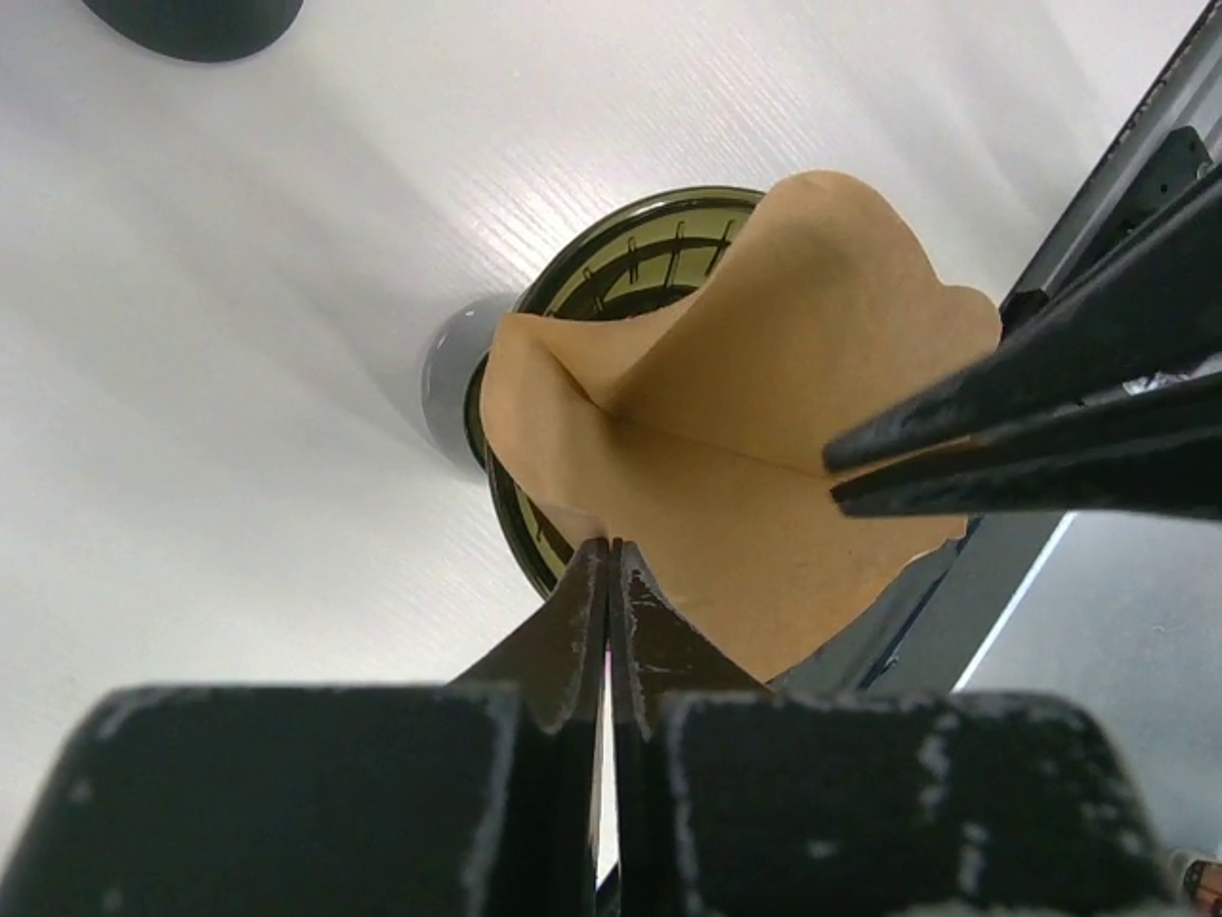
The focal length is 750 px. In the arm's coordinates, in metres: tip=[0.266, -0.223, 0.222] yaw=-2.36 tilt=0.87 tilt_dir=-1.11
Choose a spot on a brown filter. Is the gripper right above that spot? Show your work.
Brown filter: pixel (673, 428)
Going straight down, the gripper lands at: (451, 471)
Offset right in the image ~ 0.028 m
Offset up in the image ~ 0.023 m
Image right, in the arm's axes = (cos(yaw), sin(yaw)) = (cos(-2.36), sin(-2.36)) = (-0.710, -0.704)
Image up, in the arm's axes = (-sin(yaw), cos(yaw)) = (0.704, -0.710)
Move = offset right * image right + offset up * image up = 0.028 * (-0.710, -0.704) + 0.023 * (0.704, -0.710) = (-0.004, -0.036) m
Goal = tip + move = (0.266, -0.223) + (-0.004, -0.036) = (0.262, -0.259) m
Length of the move = sqrt((-0.004)**2 + (-0.036)**2) = 0.036 m
Lined up (within 0.02 m)? 0.036 >= 0.02, so no
